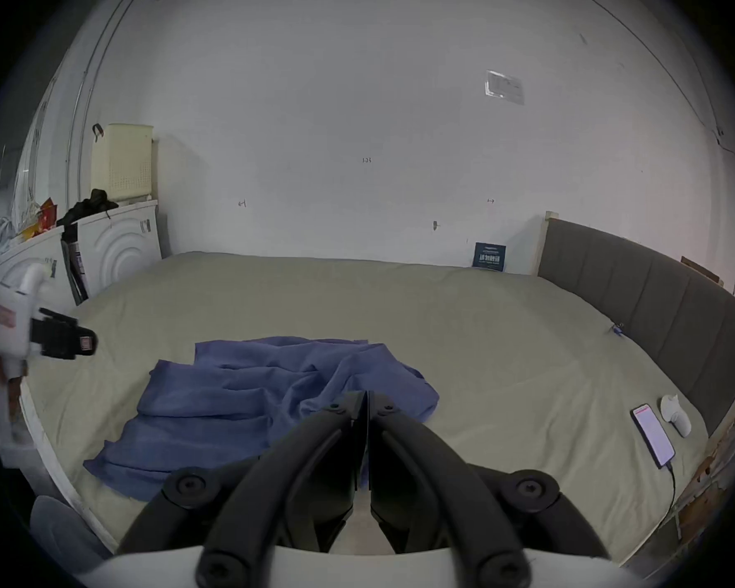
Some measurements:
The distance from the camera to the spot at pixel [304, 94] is 82 centimetres.
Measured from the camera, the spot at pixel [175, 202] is 104 centimetres away.
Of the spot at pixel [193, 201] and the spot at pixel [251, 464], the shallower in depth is the spot at pixel [251, 464].
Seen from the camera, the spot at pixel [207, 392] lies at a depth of 29 centimetres.
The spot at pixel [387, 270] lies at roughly 93 centimetres from the camera.
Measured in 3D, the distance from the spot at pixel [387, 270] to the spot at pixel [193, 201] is 116 centimetres.
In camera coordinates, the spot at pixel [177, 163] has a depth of 94 centimetres.
